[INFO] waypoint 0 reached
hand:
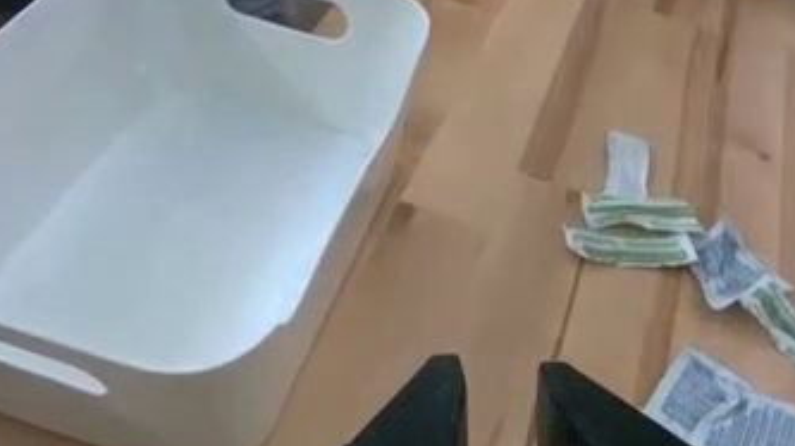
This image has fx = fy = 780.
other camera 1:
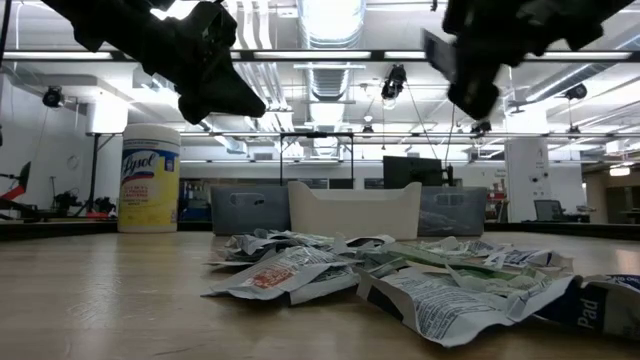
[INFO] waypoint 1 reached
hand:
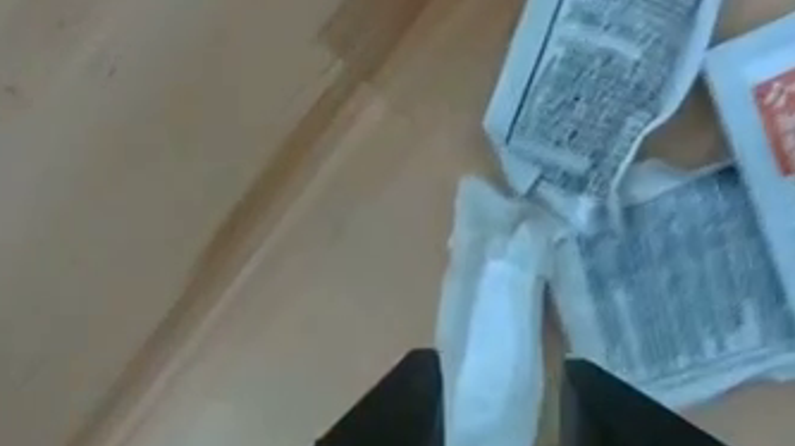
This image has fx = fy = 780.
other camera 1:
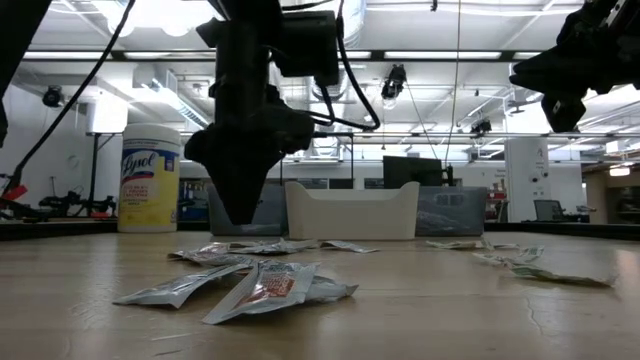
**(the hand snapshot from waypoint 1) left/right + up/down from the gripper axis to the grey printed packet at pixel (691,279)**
right: 3.2 cm and up: 0.7 cm

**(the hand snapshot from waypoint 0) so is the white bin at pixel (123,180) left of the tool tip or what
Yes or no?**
yes

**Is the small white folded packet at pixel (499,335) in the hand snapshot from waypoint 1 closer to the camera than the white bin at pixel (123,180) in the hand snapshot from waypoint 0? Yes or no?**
yes

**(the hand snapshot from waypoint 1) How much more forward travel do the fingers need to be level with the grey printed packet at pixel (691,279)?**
2.4 cm

